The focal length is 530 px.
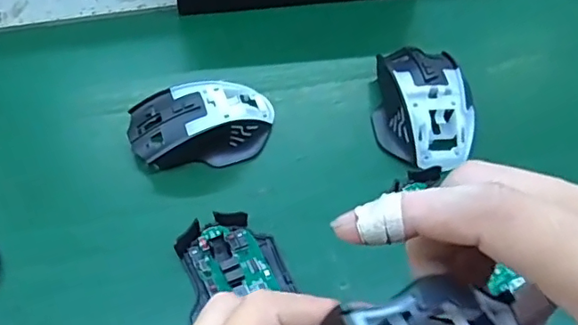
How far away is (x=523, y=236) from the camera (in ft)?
0.465

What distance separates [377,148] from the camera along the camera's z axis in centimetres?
43.1

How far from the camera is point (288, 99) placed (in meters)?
0.460

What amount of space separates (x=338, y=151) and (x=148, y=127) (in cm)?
15.0

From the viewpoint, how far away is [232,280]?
0.352 meters

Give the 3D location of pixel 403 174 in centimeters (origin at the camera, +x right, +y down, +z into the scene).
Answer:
(8.2, 1.1, 41.4)

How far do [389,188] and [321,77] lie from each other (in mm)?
126

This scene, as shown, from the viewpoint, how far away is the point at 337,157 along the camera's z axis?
425 millimetres

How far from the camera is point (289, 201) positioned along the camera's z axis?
40.1 centimetres

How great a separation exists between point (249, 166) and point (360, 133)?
0.092 metres

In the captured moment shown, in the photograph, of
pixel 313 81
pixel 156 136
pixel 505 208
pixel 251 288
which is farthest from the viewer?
pixel 313 81

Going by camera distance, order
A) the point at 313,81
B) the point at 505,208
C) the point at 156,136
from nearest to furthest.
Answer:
the point at 505,208 → the point at 156,136 → the point at 313,81

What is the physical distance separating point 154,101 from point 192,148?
0.175ft

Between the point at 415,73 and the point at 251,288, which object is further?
the point at 415,73

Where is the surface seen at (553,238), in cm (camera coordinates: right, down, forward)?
(6.3, 1.9, 14.0)

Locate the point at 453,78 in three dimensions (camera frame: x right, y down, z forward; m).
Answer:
(0.122, -0.062, 0.437)

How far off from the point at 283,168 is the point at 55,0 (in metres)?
0.291

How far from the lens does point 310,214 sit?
396mm

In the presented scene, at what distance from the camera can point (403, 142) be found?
0.426m

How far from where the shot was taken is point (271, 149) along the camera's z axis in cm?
42.7

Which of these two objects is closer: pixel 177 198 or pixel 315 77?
pixel 177 198

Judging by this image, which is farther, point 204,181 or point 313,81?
point 313,81

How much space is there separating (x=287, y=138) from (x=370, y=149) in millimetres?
64
